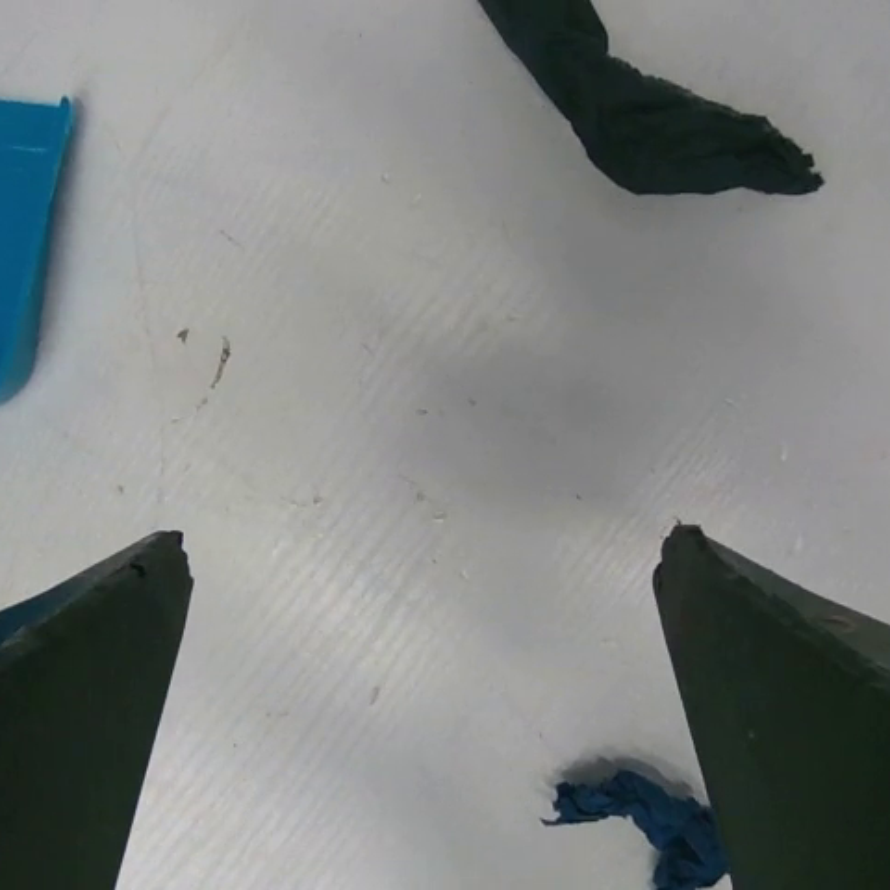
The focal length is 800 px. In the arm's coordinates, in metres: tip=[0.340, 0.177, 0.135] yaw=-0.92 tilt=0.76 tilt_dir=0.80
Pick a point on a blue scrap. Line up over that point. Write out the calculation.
Blue scrap: pixel (672, 816)
Going straight down, the gripper lands at: (468, 452)
Offset right in the image: about 0.068 m
Offset up in the image: about -0.119 m
Image right, in the arm's axes = (cos(yaw), sin(yaw)) = (cos(-0.92), sin(-0.92)) = (0.606, -0.796)
Image up, in the arm's axes = (-sin(yaw), cos(yaw)) = (0.796, 0.606)
Move = offset right * image right + offset up * image up = 0.068 * (0.606, -0.796) + (-0.119) * (0.796, 0.606) = (-0.054, -0.126) m
Goal = tip + move = (0.340, 0.177) + (-0.054, -0.126) = (0.286, 0.051) m
Distance to move = sqrt((-0.054)^2 + (-0.126)^2) = 0.137 m
Lined up before moving (within 0.02 m)? 0.137 >= 0.02, so no
